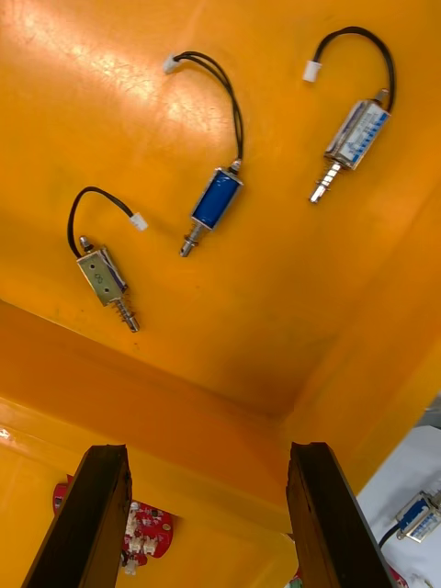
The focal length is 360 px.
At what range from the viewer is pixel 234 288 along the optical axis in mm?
213

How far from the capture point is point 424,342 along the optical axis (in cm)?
15.8

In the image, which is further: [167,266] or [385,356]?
[167,266]

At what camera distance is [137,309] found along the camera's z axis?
218 millimetres

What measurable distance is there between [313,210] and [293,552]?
18.4 cm

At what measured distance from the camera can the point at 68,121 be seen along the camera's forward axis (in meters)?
0.186

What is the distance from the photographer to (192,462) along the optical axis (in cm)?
17.9

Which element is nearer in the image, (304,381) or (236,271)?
(236,271)

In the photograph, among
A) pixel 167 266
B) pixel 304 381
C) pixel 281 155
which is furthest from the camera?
pixel 304 381

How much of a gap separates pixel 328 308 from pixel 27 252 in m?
0.180

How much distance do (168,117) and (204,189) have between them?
4.1 cm

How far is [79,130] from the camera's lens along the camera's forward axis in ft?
0.614

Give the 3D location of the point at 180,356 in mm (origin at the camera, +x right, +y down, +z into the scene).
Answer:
(-20, 45, 228)

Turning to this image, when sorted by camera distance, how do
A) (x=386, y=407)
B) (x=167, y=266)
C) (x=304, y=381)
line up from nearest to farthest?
(x=386, y=407) → (x=167, y=266) → (x=304, y=381)

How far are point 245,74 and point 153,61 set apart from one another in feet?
0.151

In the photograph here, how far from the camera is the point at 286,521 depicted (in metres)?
0.183

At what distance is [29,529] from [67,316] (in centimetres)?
18.6

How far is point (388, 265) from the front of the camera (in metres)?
0.205

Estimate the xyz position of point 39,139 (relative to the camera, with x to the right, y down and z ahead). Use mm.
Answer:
(-91, -77, 189)

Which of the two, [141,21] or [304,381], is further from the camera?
[304,381]

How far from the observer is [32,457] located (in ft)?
0.568

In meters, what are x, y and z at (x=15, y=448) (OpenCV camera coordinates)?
(-0.094, 0.079, 0.171)

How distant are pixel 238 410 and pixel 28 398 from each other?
0.126 metres
